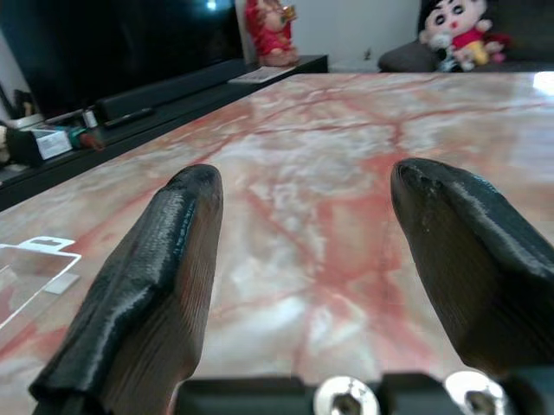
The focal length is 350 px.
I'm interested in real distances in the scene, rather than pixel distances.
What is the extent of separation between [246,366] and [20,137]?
1065mm

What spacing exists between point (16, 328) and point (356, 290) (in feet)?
0.749

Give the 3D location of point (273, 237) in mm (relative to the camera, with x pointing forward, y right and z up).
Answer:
(287, -1, -28)

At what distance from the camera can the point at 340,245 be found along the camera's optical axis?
0.266m

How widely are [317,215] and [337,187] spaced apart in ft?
0.171

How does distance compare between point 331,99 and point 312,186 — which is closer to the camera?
point 312,186

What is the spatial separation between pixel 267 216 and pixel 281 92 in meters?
0.464

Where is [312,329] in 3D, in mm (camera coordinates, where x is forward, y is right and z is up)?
(204, 22, -74)

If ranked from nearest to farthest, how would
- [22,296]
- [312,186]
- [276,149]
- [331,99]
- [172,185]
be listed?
[172,185] < [22,296] < [312,186] < [276,149] < [331,99]

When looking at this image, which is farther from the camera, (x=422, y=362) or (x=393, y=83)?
(x=393, y=83)

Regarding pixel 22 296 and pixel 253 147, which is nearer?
pixel 22 296

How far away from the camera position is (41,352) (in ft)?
0.717

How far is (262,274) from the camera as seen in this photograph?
25.0 cm

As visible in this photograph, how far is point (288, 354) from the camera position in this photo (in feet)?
0.631

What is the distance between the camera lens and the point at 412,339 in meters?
0.189

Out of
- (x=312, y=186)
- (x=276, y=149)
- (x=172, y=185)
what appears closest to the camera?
(x=172, y=185)

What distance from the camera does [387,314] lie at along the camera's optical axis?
0.206 metres

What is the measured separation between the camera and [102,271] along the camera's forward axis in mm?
61

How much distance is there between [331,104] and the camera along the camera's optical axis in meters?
0.589

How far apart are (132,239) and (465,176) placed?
68 mm

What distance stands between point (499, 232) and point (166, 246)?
0.057 metres

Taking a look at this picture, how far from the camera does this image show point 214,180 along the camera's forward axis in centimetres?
8.8

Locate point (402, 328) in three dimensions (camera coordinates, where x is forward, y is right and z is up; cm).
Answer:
(19.6, 7.1, -7.0)
